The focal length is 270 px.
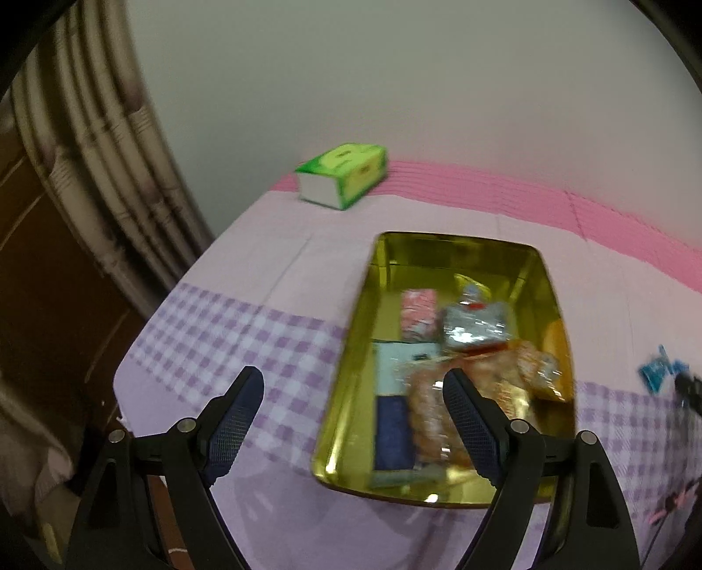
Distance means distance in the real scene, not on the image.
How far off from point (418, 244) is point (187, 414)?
29.5 cm

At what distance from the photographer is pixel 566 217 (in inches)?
12.84

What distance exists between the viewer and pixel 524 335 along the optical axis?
22.1 cm

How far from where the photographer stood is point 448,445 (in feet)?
0.477

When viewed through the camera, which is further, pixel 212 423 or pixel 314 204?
pixel 314 204

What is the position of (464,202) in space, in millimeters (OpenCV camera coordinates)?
(174, -146, 375)

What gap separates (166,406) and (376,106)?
0.574 meters

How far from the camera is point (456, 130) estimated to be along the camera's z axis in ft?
1.308

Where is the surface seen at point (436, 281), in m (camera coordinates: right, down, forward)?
(0.090, -0.017, 0.280)

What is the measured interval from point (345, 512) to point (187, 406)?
184 millimetres

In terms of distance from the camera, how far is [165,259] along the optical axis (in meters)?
0.783

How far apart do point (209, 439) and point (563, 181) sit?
59.3 cm

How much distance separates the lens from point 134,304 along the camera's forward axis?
0.709 metres

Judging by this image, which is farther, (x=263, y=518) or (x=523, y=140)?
(x=523, y=140)

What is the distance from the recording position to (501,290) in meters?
0.259

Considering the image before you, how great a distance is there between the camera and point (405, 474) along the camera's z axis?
15.3 centimetres

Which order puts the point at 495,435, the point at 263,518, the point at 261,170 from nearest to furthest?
the point at 495,435 < the point at 263,518 < the point at 261,170
